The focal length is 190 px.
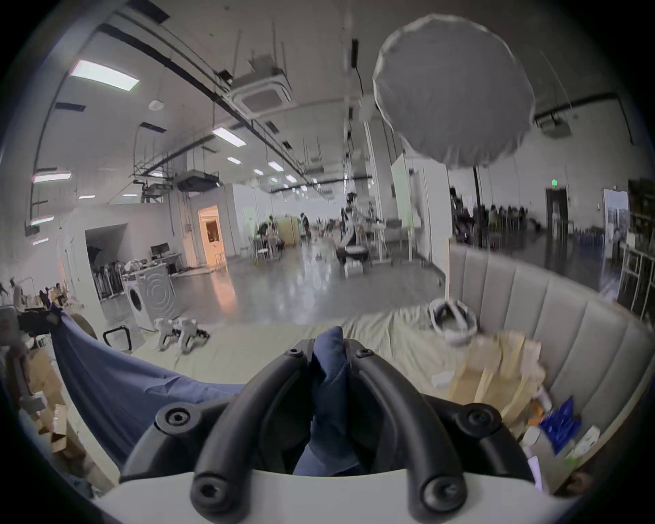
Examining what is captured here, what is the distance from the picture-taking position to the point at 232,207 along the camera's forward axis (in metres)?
6.502

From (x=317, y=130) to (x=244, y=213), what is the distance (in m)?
4.341

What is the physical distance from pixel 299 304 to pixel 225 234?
5603 millimetres

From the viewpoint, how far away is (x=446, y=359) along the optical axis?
0.597 m

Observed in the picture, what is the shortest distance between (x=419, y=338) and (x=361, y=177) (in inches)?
269.62

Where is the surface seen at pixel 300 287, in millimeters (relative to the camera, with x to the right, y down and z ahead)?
(-459, 427, 3287)

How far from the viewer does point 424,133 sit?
31.35 inches

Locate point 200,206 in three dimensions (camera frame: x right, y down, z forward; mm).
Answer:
(-5056, -2211, 6468)

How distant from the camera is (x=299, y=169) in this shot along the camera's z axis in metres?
7.188

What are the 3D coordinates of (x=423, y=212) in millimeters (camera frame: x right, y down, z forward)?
(1846, -964, 3372)

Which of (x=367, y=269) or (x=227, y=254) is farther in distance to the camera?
(x=227, y=254)

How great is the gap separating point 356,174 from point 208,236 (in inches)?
247.44

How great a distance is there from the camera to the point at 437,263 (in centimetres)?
298.3

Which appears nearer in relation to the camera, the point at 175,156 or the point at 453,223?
the point at 453,223

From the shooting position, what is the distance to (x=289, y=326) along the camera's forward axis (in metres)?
1.063

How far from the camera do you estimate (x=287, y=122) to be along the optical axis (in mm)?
5954

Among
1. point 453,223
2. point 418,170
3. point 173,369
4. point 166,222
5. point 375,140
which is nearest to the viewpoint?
point 173,369

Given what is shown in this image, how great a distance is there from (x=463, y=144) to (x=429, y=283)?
7.223ft

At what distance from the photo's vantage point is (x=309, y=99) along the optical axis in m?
4.759

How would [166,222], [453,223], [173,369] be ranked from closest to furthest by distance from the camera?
[173,369] < [453,223] < [166,222]

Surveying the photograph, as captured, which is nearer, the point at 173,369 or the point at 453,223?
the point at 173,369

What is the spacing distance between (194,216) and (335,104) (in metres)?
6.746

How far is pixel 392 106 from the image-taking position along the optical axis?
29.06 inches
